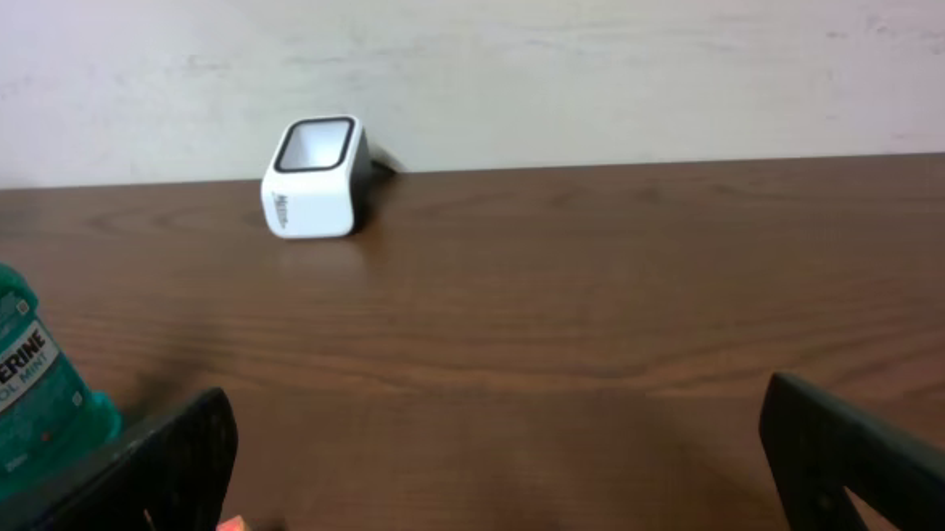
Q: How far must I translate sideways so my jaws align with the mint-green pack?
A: Left by 22.4 cm.
